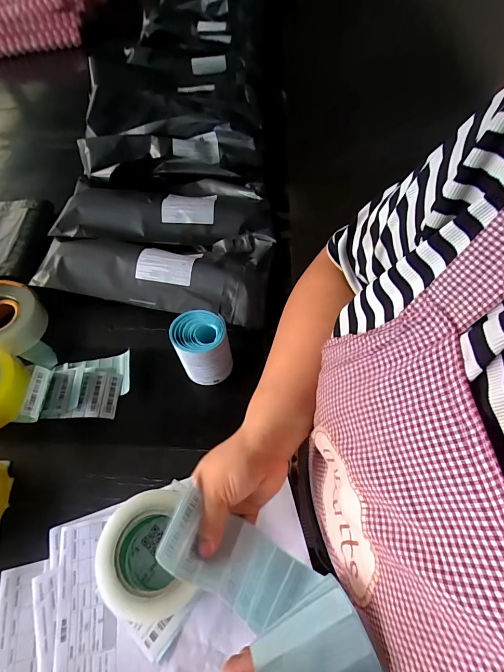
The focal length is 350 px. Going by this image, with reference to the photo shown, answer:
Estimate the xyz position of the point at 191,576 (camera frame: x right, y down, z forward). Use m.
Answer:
(-0.052, 0.210, 0.308)

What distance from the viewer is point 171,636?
386 mm

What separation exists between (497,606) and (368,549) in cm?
8.7

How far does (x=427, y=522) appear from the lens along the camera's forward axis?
20.5 cm

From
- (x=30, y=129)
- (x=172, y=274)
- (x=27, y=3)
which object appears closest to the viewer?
(x=172, y=274)

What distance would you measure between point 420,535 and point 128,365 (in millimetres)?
474

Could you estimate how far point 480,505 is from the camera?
183mm

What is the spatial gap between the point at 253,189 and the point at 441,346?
23.55 inches

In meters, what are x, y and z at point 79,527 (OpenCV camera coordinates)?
(-0.219, 0.243, 0.447)

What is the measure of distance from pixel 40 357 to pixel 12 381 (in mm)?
62

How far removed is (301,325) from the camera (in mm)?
361

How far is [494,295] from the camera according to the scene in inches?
7.57

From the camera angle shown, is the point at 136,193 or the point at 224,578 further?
the point at 136,193

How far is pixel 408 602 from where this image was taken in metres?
0.211

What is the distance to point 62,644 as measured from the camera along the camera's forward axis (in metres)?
0.389

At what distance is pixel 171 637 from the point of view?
0.386 m

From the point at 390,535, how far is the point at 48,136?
4.139ft

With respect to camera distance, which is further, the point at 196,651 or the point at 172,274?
the point at 172,274

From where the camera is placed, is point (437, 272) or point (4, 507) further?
point (4, 507)

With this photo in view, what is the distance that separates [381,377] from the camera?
0.802ft

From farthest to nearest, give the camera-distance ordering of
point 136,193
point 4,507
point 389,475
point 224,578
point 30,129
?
point 30,129 → point 136,193 → point 4,507 → point 224,578 → point 389,475

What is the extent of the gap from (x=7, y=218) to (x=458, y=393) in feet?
2.881

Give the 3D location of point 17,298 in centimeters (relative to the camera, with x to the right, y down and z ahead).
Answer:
(-41.0, -6.6, 61.5)
